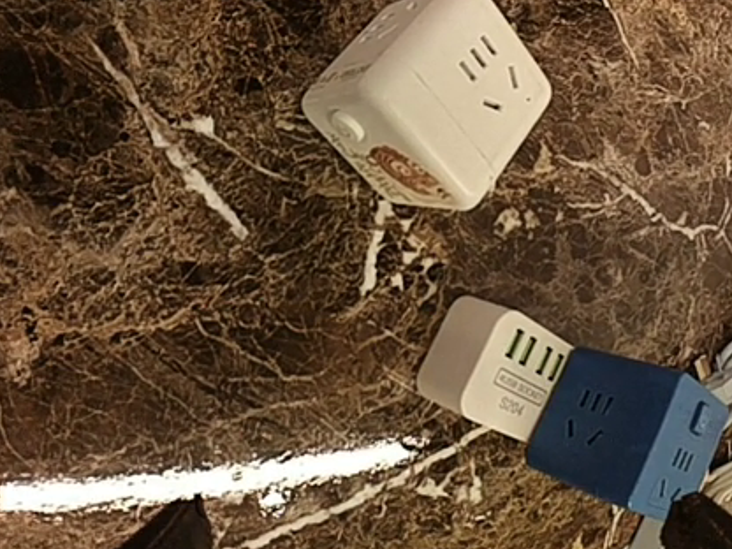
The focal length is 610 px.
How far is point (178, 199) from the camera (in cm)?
19.0
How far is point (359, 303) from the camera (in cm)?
23.5
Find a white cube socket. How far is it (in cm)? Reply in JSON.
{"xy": [433, 97], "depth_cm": 17.8}
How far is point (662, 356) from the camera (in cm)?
36.9
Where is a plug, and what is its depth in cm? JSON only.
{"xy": [491, 366], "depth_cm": 23.7}
